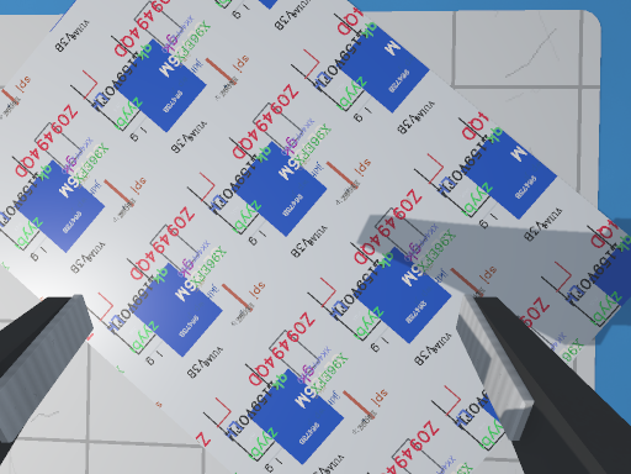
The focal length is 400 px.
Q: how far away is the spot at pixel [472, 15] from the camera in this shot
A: Depth: 7in.
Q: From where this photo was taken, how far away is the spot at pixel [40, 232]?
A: Around 8in.
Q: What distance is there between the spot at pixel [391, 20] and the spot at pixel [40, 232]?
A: Just about 8in.
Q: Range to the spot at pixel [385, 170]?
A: 7in or so.
